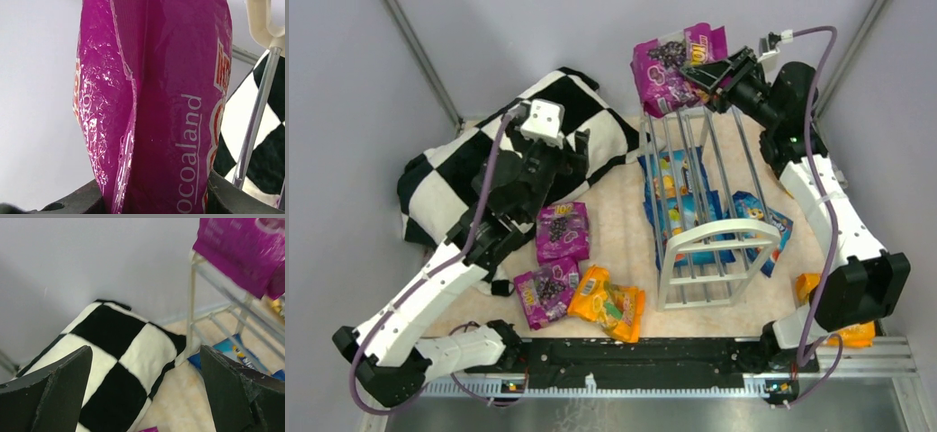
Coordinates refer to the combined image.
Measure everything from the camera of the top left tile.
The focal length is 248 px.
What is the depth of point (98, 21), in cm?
9.0
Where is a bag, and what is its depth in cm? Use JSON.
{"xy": [161, 96], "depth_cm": 8.1}
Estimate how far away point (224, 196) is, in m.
0.081
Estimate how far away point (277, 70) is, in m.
0.482
